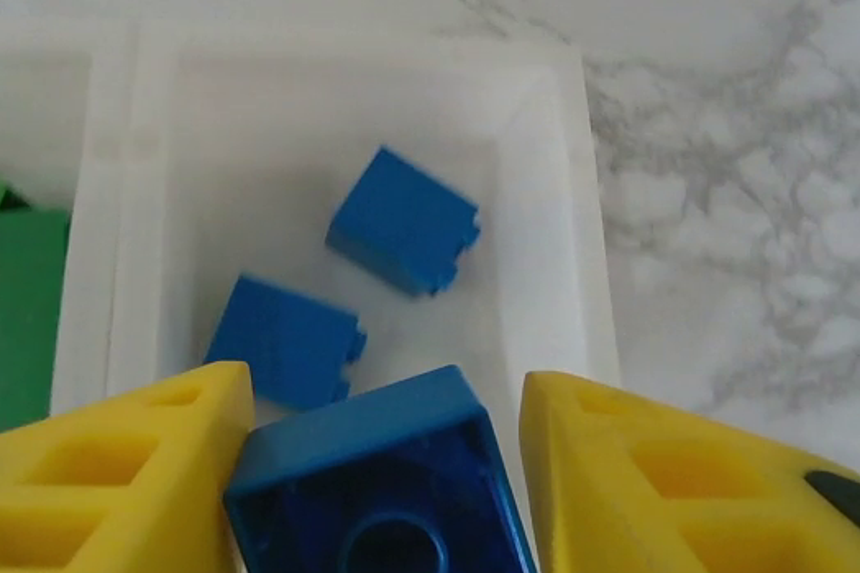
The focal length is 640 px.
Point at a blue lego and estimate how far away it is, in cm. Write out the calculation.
Position in the image: (379, 501)
Opposite edges: (245, 560), (506, 478)
Size in pixels = sqrt((506 - 245)**2 + (560 - 478)**2) = 274 px
Real size ~ 3.3 cm
Distance = focal length * real size / size in pixels = 640 * 3.3 / 274 = 7.7 cm
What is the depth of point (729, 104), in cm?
27.8
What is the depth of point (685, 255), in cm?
25.4
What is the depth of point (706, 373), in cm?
24.1
